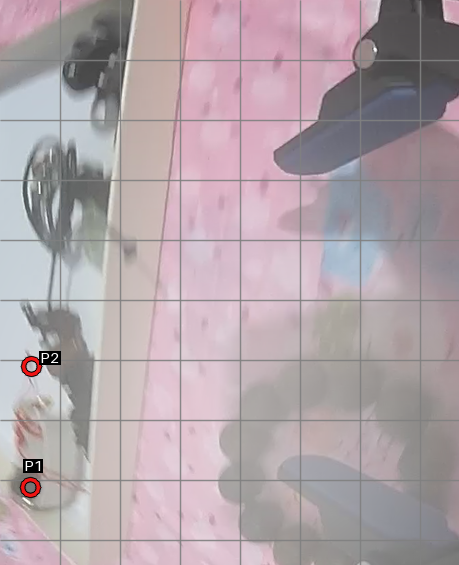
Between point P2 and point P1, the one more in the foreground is point P1.
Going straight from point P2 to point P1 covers 9 cm.
